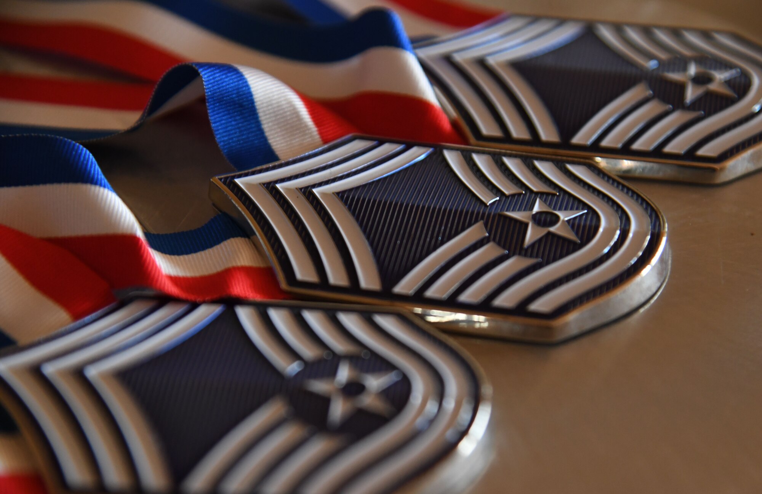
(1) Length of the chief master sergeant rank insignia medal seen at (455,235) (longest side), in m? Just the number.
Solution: 0.070
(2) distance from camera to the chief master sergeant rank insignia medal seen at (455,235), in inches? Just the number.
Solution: 7.0
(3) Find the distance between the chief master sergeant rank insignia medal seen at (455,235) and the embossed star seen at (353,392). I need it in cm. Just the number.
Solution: 3.4
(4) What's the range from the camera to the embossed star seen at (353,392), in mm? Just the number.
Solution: 156
